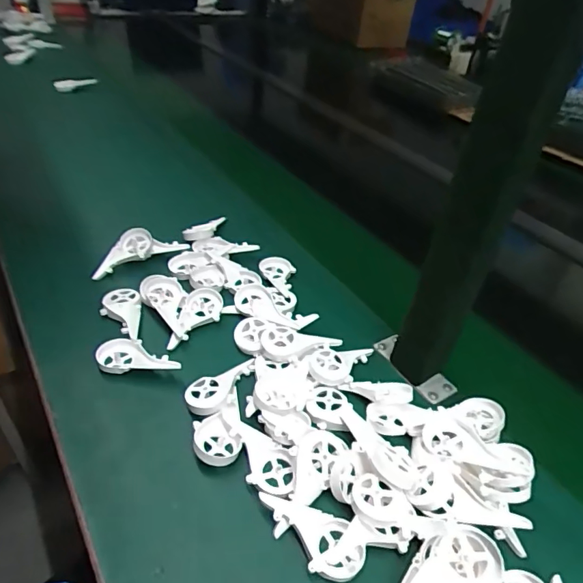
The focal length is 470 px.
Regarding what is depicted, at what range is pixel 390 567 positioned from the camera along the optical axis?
369 mm

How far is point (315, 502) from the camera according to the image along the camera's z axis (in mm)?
397

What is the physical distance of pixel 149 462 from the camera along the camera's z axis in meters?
0.420

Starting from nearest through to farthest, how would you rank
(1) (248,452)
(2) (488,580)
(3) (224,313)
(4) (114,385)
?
(2) (488,580)
(1) (248,452)
(4) (114,385)
(3) (224,313)

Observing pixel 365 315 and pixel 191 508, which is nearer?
pixel 191 508

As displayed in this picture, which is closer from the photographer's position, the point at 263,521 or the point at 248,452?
the point at 263,521

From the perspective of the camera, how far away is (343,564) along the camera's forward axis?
364mm

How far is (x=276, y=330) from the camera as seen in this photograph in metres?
0.524

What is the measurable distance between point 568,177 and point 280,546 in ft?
3.587

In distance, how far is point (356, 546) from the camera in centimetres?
36.7

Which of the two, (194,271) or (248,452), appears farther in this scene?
(194,271)

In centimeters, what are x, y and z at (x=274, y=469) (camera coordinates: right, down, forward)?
(-1.6, 16.3, 42.8)

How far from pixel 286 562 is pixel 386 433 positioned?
15.2 centimetres

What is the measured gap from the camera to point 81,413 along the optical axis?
1.493ft

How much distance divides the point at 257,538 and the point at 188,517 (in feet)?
0.198

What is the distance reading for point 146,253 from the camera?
2.112ft

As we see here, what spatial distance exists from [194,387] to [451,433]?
0.841 feet

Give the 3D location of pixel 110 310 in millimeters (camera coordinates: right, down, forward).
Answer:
(-210, 23, 543)

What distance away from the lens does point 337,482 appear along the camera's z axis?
1.339ft

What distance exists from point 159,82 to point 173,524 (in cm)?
124.4

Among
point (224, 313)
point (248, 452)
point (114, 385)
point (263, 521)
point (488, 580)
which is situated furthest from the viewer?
point (224, 313)

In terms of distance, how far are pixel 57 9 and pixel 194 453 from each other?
5.704 ft

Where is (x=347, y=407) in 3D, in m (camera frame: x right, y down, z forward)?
(0.058, 0.120, 0.480)
